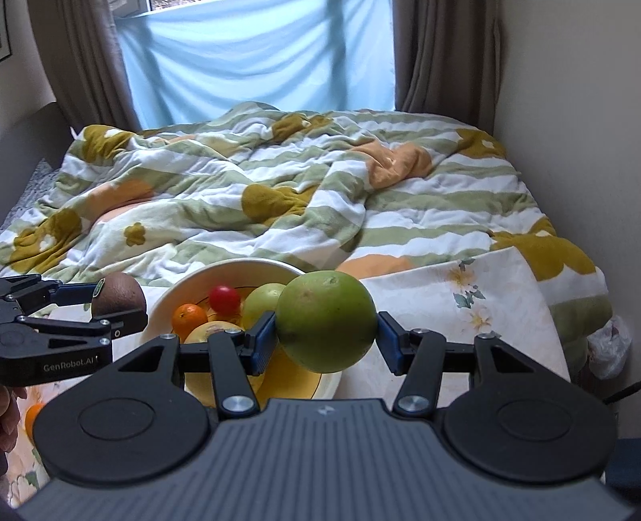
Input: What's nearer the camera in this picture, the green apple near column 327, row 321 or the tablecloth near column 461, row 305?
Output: the green apple
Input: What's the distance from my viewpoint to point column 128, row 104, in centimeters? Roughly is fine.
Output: 108 cm
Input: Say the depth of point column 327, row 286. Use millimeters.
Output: 122 mm
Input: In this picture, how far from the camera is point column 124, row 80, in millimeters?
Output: 996 mm
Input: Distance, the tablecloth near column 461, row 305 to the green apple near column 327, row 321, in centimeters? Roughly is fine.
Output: 22 cm
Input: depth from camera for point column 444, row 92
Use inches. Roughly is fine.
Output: 42 in
